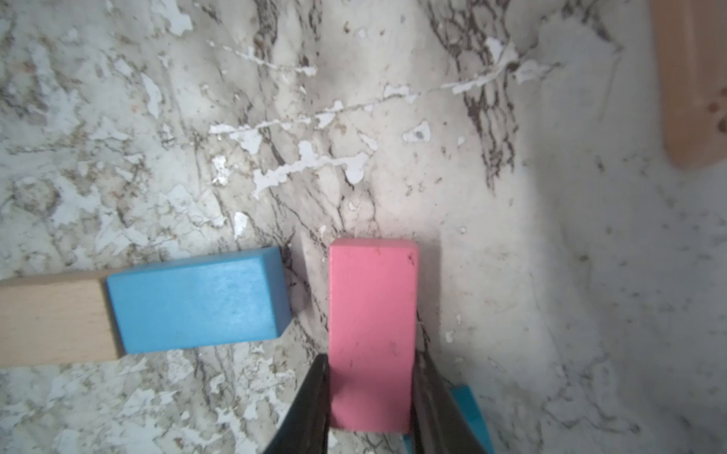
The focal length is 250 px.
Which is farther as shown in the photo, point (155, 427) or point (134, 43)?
point (155, 427)

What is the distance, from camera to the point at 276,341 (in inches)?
4.05

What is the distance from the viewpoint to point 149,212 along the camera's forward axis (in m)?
0.099

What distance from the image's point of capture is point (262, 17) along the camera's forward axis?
88mm

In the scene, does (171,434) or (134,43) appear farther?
(171,434)

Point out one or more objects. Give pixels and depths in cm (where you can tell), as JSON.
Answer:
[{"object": "teal block", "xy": [468, 405], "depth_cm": 9.6}, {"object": "pink block", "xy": [371, 334], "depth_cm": 8.2}, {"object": "light blue block", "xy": [197, 301], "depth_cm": 8.7}, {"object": "tan block", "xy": [51, 318]}]

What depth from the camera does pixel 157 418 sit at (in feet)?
0.362

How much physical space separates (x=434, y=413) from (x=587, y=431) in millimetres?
84

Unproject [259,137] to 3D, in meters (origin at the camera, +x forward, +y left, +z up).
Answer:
(0.093, 0.039, 0.030)

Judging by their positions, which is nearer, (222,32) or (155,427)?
(222,32)

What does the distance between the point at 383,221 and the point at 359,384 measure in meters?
0.052

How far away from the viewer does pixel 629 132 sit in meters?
0.087

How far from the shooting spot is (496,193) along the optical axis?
3.61 inches

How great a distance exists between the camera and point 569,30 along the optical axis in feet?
0.275

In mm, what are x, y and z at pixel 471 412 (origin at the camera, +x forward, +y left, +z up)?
(94, -39, -64)

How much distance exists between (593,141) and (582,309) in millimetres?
57

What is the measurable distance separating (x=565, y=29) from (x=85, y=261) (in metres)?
0.195

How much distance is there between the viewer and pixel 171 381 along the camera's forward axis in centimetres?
10.8
